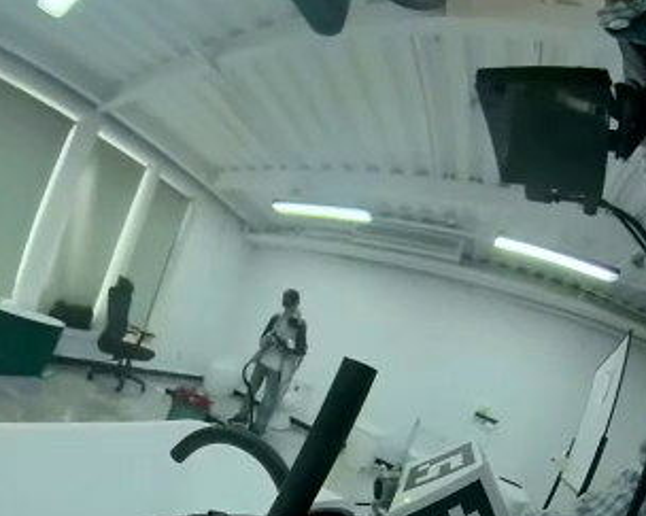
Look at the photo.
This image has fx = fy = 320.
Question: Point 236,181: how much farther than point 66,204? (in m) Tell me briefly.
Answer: It's 1.63m deeper.

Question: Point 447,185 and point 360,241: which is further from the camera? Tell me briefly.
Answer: My answer is point 360,241.

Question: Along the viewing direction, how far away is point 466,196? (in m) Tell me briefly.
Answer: I'd estimate 3.67m.

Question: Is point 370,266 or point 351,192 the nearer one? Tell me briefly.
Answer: Point 351,192, I think.

